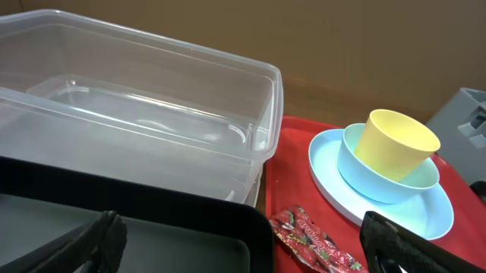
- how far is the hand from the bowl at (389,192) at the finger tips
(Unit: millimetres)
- The bowl at (389,192) is 254 mm away.
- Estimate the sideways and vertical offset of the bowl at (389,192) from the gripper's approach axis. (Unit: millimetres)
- Move the gripper 169 mm right and 110 mm down.
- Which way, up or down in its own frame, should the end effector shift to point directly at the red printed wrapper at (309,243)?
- Move the gripper down.
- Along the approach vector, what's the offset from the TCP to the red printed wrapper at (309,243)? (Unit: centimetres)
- The red printed wrapper at (309,243): 9.7 cm.
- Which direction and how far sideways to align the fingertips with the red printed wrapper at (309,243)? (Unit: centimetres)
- Just about 6.4 cm right.
